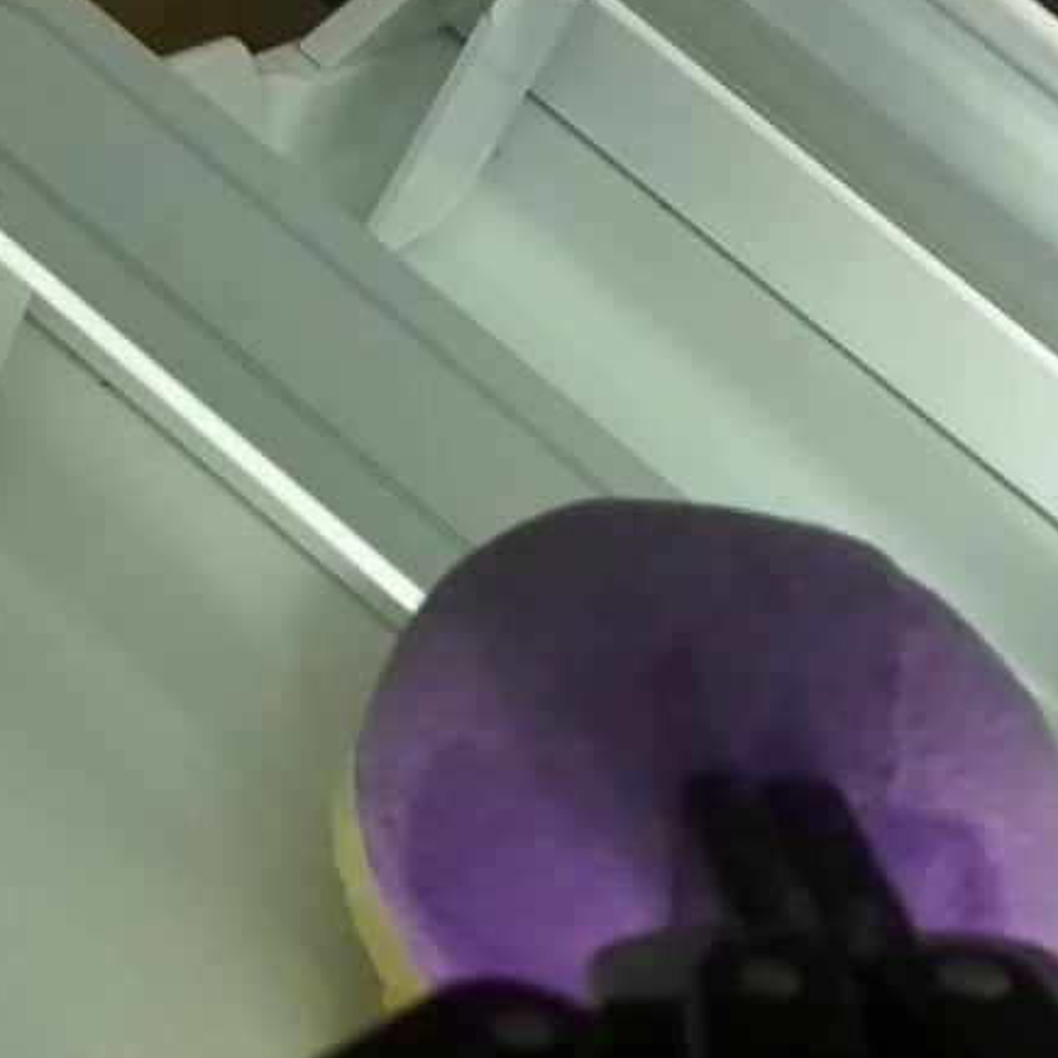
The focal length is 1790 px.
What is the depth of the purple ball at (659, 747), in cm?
17.7
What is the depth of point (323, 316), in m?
0.370
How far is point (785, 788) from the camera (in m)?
0.163
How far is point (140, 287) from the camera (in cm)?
34.4
